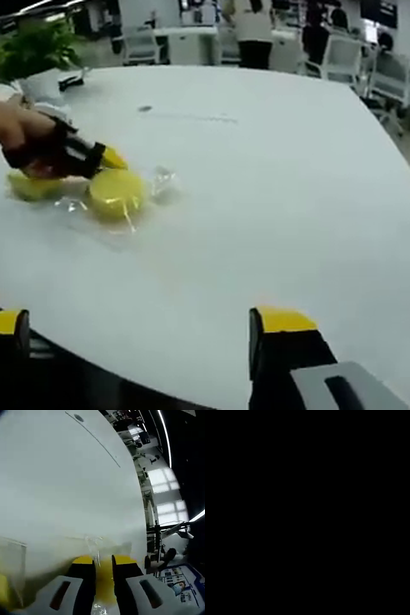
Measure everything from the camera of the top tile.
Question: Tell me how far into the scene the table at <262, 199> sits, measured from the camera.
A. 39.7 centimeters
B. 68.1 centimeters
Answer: A.

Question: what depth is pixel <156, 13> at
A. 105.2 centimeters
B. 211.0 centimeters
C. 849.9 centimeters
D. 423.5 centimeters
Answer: D.

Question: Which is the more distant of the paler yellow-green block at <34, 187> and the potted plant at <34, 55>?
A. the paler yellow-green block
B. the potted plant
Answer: B.

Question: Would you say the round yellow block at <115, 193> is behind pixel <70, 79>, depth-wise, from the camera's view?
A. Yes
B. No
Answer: B.

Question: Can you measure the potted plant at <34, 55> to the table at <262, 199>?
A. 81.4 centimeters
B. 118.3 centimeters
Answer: A.

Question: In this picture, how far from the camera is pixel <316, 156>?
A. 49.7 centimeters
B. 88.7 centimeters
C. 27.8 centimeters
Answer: A.

